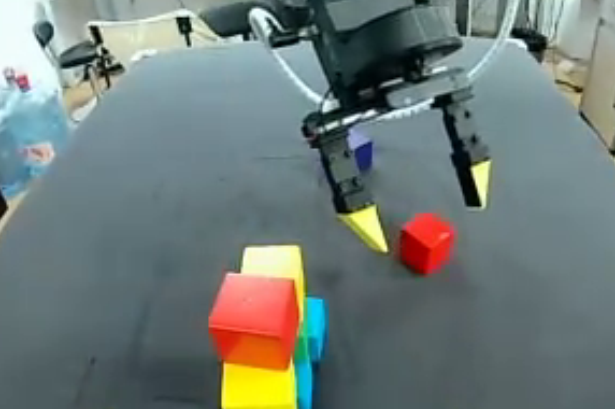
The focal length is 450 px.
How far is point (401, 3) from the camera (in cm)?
25.1
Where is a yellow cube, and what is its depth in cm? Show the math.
Position in the image: (256, 397)
Opposite edges: (222, 398), (295, 398)
Size in pixels = 295 - 222 = 73 px
Real size ≈ 3.1 cm
Depth = focal length · real size / size in pixels = 450 · 3.1 / 73 = 19.1 cm
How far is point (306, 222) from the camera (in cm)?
39.1
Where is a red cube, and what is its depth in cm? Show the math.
Position in the image: (252, 323)
Opposite edges: (250, 365), (257, 277)
Size in pixels = √((257 - 250)² + (365 - 277)²) = 88 px
Real size ≈ 3.7 cm
Depth = focal length · real size / size in pixels = 450 · 3.7 / 88 = 18.9 cm
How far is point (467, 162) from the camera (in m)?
0.321
